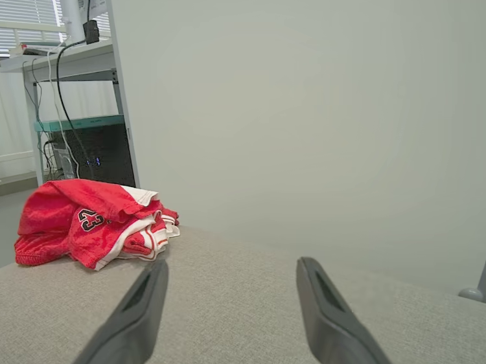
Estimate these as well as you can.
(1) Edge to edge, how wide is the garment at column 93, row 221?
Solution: 12.9 cm
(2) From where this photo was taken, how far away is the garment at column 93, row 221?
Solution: 45.0 cm
